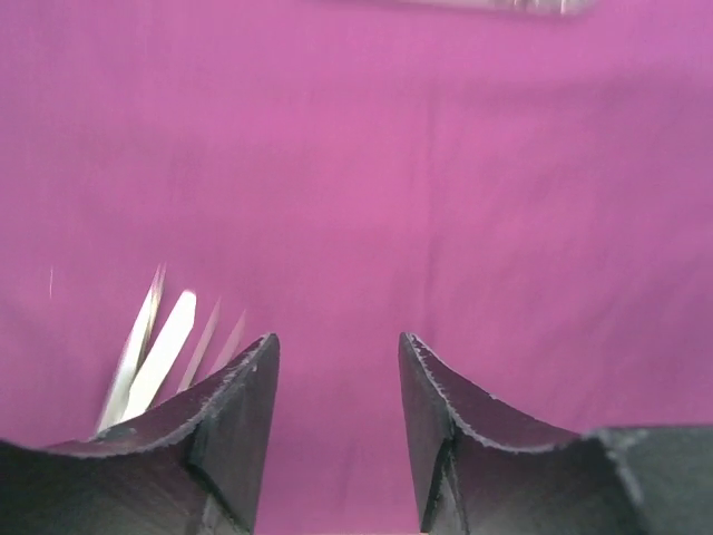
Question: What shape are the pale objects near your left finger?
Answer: They are long and thin, narrowing towards their upper ends.

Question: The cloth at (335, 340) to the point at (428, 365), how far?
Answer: 6 inches

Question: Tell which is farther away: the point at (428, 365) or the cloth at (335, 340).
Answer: The cloth at (335, 340)

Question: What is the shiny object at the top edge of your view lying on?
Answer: It is lying on the pink-purple surface.

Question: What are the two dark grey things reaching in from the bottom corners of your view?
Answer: They are the two fingers of your gripper.

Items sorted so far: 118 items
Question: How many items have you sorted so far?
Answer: 118 items

